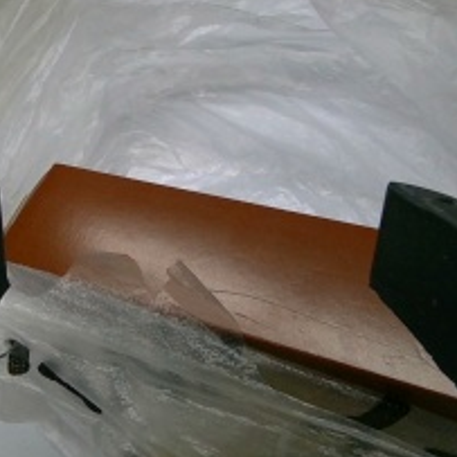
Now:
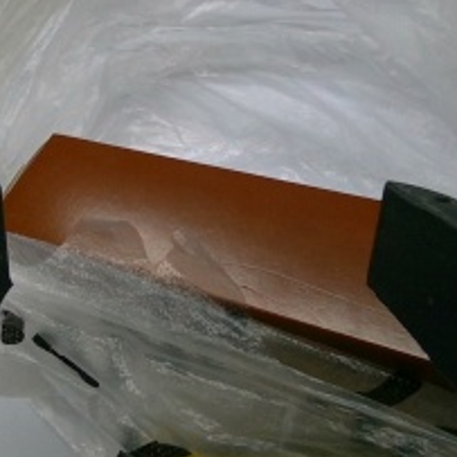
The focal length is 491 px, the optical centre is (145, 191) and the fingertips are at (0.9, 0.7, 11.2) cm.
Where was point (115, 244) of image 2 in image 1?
[116, 274]
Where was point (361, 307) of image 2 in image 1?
[351, 334]
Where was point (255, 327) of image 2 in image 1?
[250, 354]
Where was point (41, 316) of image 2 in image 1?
[46, 345]
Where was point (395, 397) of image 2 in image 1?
[385, 421]
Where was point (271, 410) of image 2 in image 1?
[266, 436]
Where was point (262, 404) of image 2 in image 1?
[257, 429]
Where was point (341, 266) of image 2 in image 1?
[332, 293]
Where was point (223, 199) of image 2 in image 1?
[219, 227]
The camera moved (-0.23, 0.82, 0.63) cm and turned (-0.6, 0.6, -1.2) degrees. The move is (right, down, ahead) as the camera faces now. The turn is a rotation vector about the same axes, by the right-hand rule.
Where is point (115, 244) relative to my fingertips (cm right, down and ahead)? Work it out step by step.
Same point in image 1: (116, 274)
Lens distortion: small
Corrected for the turn = (116, 274) rotated by (0.6, -0.6, 1.2) degrees = (109, 268)
Parallax in y = 268 - 244 = 24 px
Pixels from centre = 268 - 191 = 77 px
Depth = (focal length * move down - pixels from centre * move ahead) / parallax = (491 * 0.82 - 77 * 0.63) / 24 = (402.62 - 48.51) / 24 = 354.11 / 24 = 14.8 cm
Right of the camera = (x - centre x) * depth / focal length = (115 - 145) * 14.8 / 491 = -0.9 cm
Down from the camera = (y - centre y) * depth / focal length = (244 - 191) * 14.8 / 491 = 1.6 cm
Offset = (right, down, depth) - fingertips = (-0.9, 1.6, 14.8) - (0.9, 0.7, 11.2) = (-1.8, 0.9, 3.6) cm
Is that point where the fingertips would close? no
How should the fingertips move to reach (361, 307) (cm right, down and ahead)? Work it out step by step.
Same point in image 1: (351, 334)
Lens distortion: small
Corrected for the turn = (351, 334) rotated by (0.6, -0.6, 1.2) degrees = (341, 332)
Parallax in y = 332 - 307 = 25 px
Pixels from centre = 332 - 191 = 141 px
Depth = (focal length * move down - pixels from centre * move ahead) / parallax = (491 * 0.82 - 141 * 0.63) / 25 = (402.62 - 88.83) / 25 = 313.79 / 25 = 12.6 cm
Right of the camera = (x - centre x) * depth / focal length = (361 - 145) * 12.6 / 491 = 5.5 cm
Down from the camera = (y - centre y) * depth / focal length = (307 - 191) * 12.6 / 491 = 3.0 cm
Offset = (right, down, depth) - fingertips = (5.5, 3.0, 12.6) - (0.9, 0.7, 11.2) = (4.6, 2.3, 1.4) cm
Is that point where the fingertips would close? no
